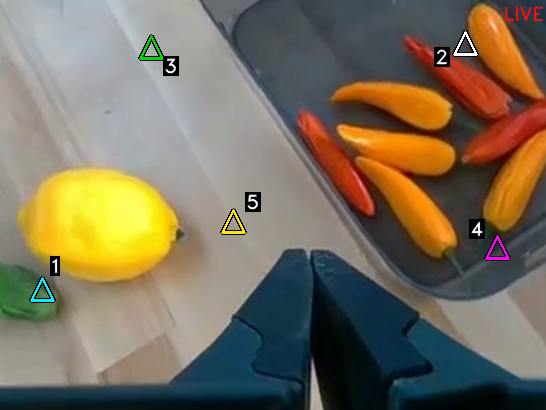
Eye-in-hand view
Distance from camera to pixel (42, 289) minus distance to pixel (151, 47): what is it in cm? approximately -4.4 centimetres
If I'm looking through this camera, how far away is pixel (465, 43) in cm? approximately 26.4 centimetres
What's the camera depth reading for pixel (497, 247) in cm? approximately 23.7 centimetres
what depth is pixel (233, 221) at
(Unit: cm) approximately 25.9 centimetres
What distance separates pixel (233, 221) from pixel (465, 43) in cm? approximately 14.5 centimetres
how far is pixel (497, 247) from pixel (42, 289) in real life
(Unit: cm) approximately 20.5 centimetres
